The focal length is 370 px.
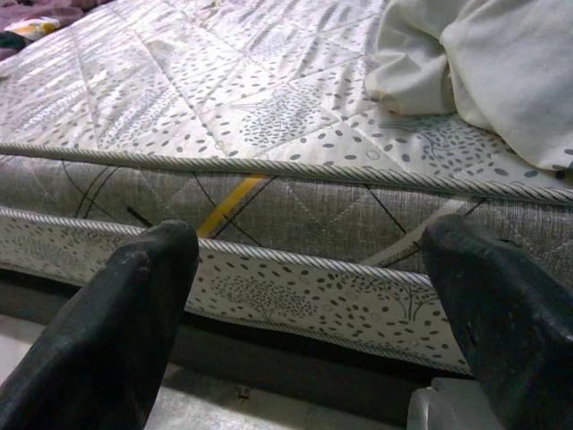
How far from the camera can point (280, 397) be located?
0.55m

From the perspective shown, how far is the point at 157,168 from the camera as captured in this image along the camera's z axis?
0.31 metres

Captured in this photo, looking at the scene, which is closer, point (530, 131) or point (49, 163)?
point (530, 131)

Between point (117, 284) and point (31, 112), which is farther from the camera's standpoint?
point (31, 112)

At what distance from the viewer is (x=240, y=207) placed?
28.8cm

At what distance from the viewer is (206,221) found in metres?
0.30

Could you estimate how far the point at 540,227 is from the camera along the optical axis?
220 millimetres

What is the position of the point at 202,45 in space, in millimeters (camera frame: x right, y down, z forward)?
(-119, -235, 505)

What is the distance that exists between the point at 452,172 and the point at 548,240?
6.9 centimetres

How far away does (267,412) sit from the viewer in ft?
1.77

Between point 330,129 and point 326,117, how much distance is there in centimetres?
2.0

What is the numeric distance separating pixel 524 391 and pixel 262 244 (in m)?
0.24

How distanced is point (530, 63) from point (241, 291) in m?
0.28

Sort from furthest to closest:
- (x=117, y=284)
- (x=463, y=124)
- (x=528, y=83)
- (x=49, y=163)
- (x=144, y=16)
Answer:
(x=144, y=16) > (x=49, y=163) > (x=463, y=124) > (x=528, y=83) > (x=117, y=284)

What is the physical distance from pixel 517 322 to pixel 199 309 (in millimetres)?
391

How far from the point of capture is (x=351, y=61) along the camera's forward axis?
38.9 cm

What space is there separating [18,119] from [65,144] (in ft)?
0.39

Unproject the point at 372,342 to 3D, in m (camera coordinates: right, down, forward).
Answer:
(0.081, 0.123, 0.352)

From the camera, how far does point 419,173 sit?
24.6 centimetres

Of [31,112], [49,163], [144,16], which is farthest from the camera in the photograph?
[144,16]

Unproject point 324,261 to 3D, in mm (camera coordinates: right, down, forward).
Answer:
(28, 36, 282)

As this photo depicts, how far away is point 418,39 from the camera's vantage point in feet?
0.91

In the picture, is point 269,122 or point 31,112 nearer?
point 269,122
